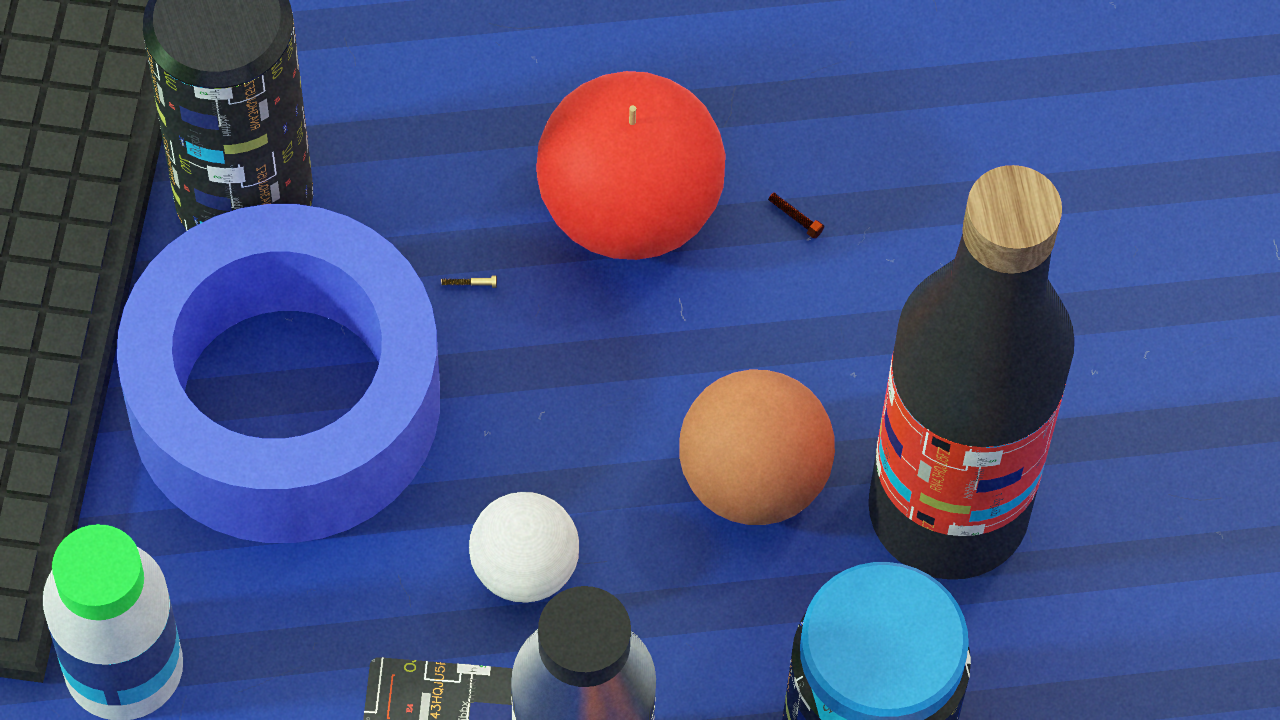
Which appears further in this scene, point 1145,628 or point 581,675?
point 1145,628

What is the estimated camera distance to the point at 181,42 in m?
1.366

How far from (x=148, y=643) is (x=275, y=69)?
206 millimetres

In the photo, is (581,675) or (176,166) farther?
(176,166)

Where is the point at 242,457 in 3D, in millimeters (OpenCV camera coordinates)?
(-142, 35, 1391)

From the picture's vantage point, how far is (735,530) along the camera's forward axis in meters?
1.434

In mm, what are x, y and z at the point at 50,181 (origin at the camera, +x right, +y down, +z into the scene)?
(-223, -68, 1474)

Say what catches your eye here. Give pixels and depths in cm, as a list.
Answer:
- ball (524, 547): 138.8 cm
- can (228, 104): 137.4 cm

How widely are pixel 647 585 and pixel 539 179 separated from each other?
159 mm

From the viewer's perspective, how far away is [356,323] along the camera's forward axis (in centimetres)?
145.7

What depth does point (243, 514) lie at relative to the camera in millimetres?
1408

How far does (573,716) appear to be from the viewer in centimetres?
127.5

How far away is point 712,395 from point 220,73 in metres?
0.211

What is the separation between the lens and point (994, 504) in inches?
53.93

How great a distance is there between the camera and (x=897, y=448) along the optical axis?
1.360 meters

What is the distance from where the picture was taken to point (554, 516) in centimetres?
139.6

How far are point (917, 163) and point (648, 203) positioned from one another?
0.418 feet
